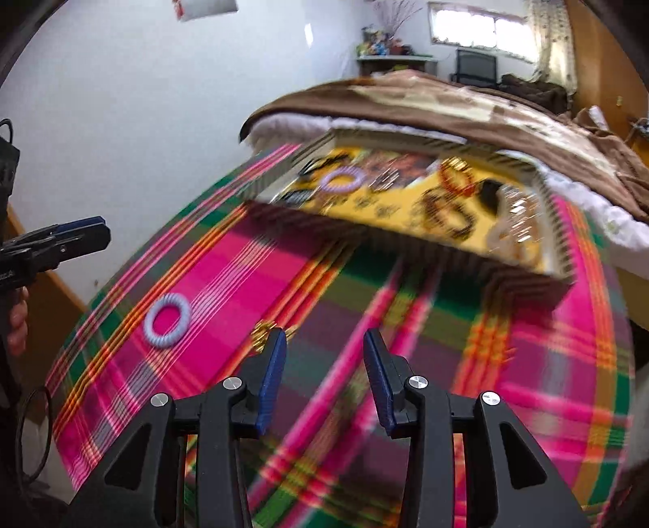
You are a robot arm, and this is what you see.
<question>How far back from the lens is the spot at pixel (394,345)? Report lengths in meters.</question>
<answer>0.152 m</answer>
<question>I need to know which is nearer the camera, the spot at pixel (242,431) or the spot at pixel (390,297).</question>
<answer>The spot at pixel (242,431)</answer>
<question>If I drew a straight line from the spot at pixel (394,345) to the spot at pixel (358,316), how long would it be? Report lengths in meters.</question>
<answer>0.033 m</answer>
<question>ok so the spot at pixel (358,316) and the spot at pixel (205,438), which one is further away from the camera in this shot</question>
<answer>The spot at pixel (358,316)</answer>
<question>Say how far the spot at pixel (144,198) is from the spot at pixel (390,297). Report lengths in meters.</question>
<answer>1.343 m</answer>
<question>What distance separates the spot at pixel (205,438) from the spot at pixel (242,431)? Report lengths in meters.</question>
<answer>0.016 m</answer>
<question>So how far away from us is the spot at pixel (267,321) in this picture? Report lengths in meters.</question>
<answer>0.179 m</answer>
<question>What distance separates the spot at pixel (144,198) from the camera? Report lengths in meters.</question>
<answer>1.010 m</answer>
